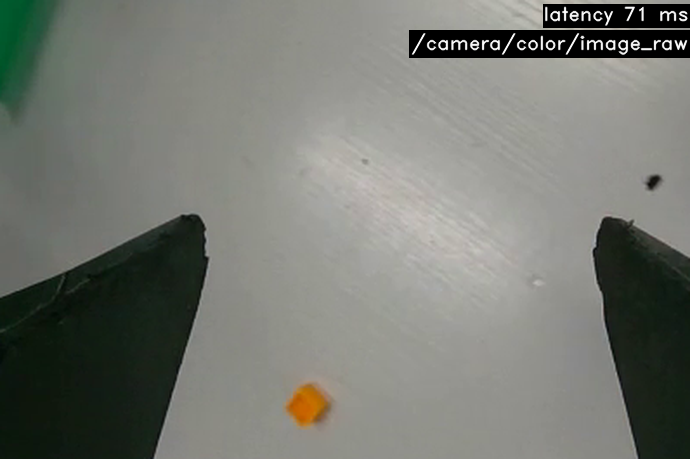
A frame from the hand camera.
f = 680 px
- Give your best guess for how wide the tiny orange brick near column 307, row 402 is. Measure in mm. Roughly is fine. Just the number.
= 22
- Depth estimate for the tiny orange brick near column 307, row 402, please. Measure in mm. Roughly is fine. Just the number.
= 370
